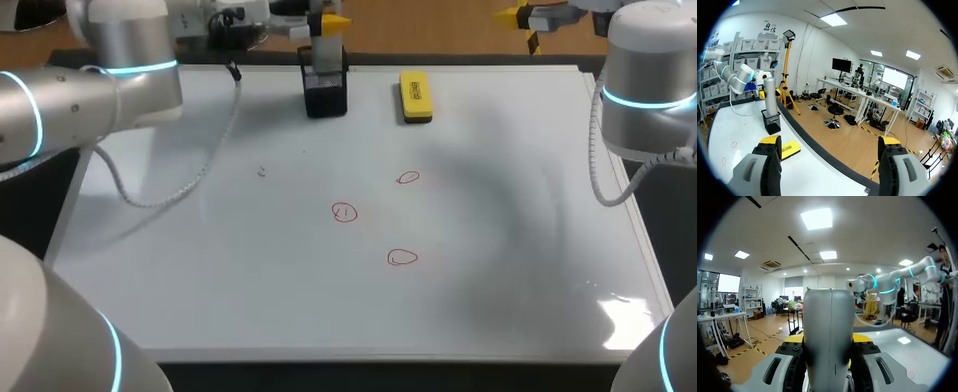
Between the probe seen at column 829, row 327 and point column 822, row 260, what's the distance? 3.91 metres
Quick one: depth of the probe seen at column 829, row 327? 0.07 metres
How far would I have to move to get from point column 823, row 232 to point column 794, row 260 in a straight line? 2.05 metres
Where along the depth axis is point column 821, row 309, counting from the camera? 0.07 metres
What is the direct line distance between point column 821, row 309 and point column 810, row 330? 0.02 metres
How much more remote from the camera is point column 822, row 260 than point column 823, row 232? 1.85 metres
Is the separation between point column 794, row 260 and the camera under 2 metres? Yes or no? no
How far does point column 804, row 235 sit from point column 837, row 223? 0.91 metres
